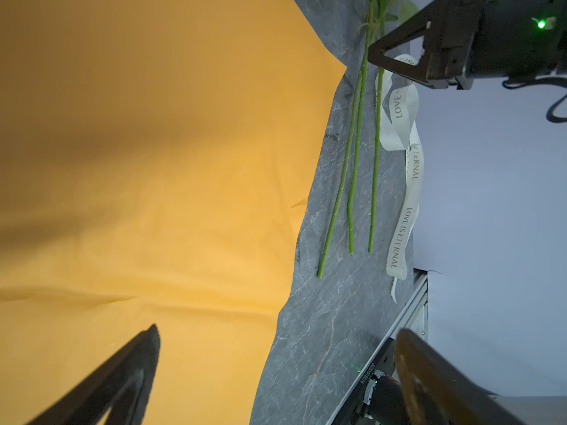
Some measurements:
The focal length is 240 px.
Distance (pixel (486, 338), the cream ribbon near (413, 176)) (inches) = 16
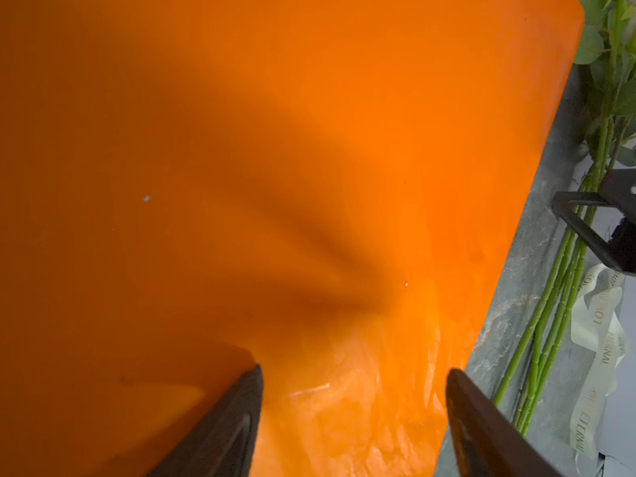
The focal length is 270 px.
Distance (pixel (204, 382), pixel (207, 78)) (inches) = 4
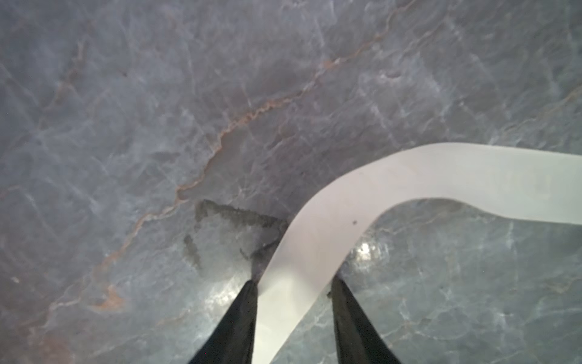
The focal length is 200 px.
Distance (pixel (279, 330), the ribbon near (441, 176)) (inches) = 4
